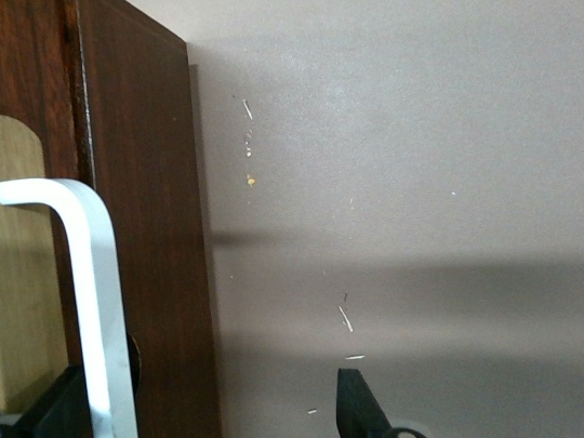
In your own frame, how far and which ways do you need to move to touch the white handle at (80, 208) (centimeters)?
3.5 cm to the left; 6.9 cm up; 3.9 cm back
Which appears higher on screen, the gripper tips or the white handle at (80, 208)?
the white handle at (80, 208)
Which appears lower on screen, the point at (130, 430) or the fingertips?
the point at (130, 430)
